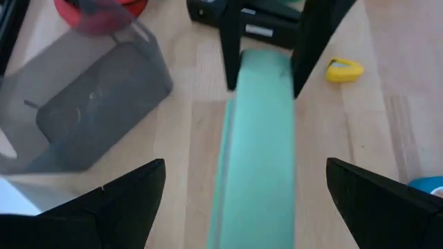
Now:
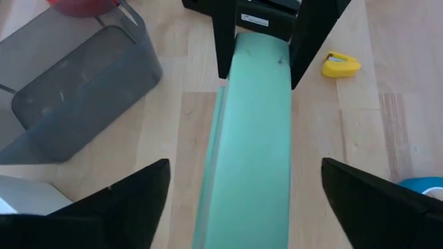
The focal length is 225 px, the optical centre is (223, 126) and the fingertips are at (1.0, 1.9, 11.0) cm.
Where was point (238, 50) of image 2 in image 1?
[244, 65]
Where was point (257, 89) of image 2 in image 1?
[263, 99]
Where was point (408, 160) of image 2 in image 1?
[415, 160]
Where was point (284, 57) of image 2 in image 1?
[286, 69]
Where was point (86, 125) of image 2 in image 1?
[105, 136]
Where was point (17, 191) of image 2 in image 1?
[45, 198]
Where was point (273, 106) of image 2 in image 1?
[277, 114]
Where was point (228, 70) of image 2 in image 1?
[235, 82]
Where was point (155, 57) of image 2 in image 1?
[166, 70]
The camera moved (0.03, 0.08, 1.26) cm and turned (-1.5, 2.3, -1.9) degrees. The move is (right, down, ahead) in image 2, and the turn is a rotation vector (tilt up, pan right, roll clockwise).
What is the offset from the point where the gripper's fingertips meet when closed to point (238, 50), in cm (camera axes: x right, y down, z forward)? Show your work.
Match in image 1: (244, 65)
Lens distortion: small
With the camera's turn undone = (244, 65) rotated by (1.5, -2.3, 1.9) degrees = (237, 59)
Parallax in y = 59 − 50 = 9 px, too small to triangulate
Estimated depth ≈ 10.2 cm
Right of the camera = (x − centre x) × depth / focal length = (238 − 223) × 10.2 / 225 = 0.7 cm
Down from the camera = (y − centre y) × depth / focal length = (50 − 126) × 10.2 / 225 = -3.4 cm
From the fingertips = (right, down, depth) − fingertips = (0.7, -3.4, 10.2) − (1.0, 1.9, 11.0) = (-0.3, -5.3, -0.8) cm
Between the fingers? no
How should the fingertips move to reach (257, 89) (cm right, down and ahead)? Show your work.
Match in image 1: (263, 99)
Lens distortion: small
With the camera's turn undone = (263, 99) rotated by (1.5, -2.3, 1.9) degrees = (255, 94)
Parallax in y = 94 − 89 = 5 px, too small to triangulate
Estimated depth ≈ 9.3 cm
Right of the camera = (x − centre x) × depth / focal length = (257 − 223) × 9.3 / 225 = 1.4 cm
Down from the camera = (y − centre y) × depth / focal length = (89 − 126) × 9.3 / 225 = -1.5 cm
From the fingertips = (right, down, depth) − fingertips = (1.4, -1.5, 9.3) − (1.0, 1.9, 11.0) = (0.4, -3.4, -1.7) cm
Between the fingers? no
